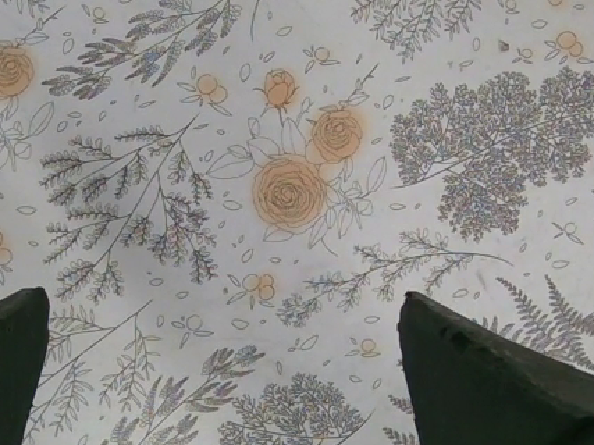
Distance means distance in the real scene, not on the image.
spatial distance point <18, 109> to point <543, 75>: 0.285 meters
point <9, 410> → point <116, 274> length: 0.192 meters
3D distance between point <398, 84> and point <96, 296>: 0.198 meters
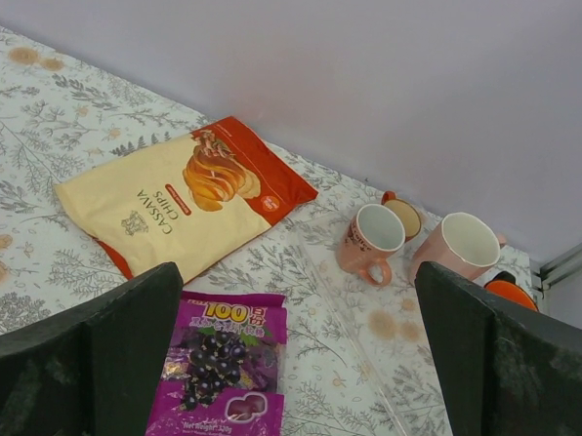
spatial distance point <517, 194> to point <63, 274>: 0.627 meters
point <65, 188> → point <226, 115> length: 0.267 meters
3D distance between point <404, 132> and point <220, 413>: 0.444 meters
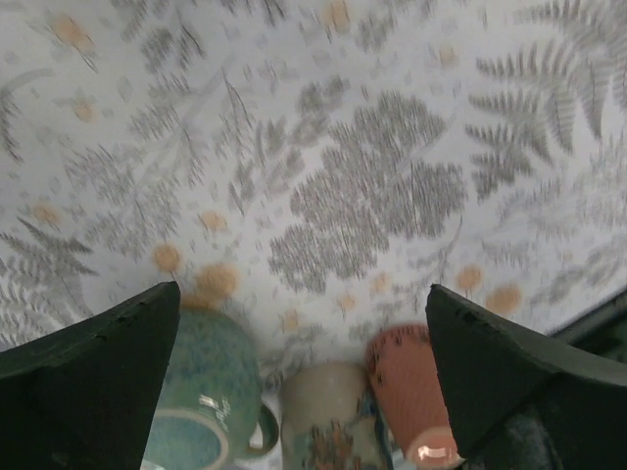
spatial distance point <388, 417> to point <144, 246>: 0.209 meters
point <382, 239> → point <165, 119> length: 0.160 meters
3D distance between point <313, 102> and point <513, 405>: 0.200 meters
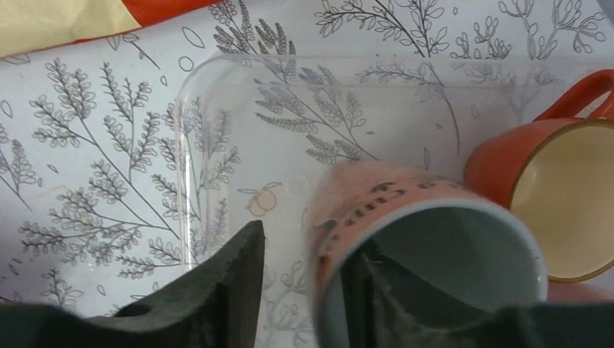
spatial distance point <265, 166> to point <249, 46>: 0.053 meters
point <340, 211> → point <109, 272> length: 0.122 meters
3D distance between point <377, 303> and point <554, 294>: 0.155 meters
